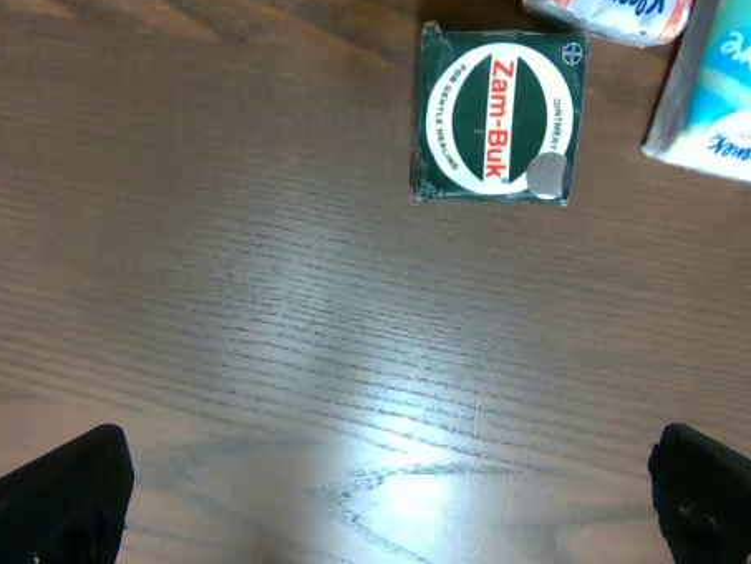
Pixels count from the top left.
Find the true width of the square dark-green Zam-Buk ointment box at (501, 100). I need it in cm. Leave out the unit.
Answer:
5.9
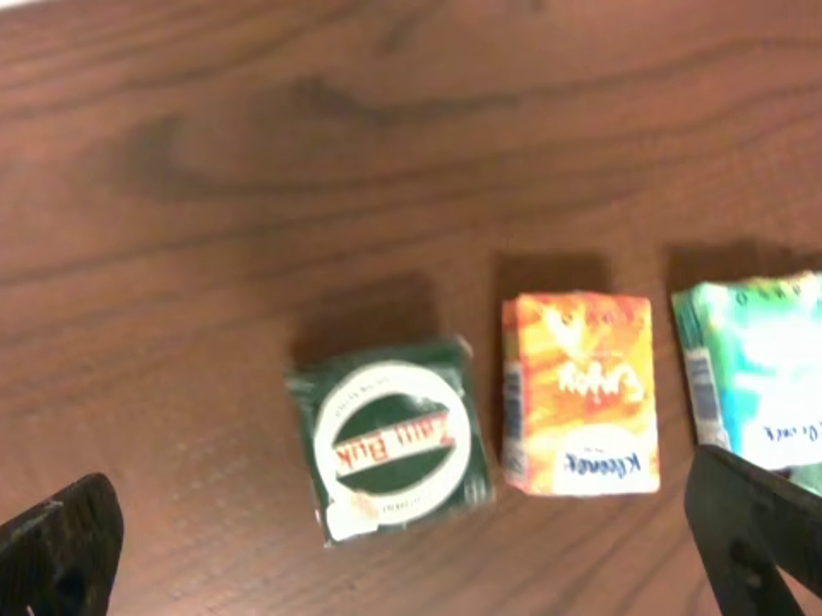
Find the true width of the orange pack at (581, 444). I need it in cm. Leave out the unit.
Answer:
5.9
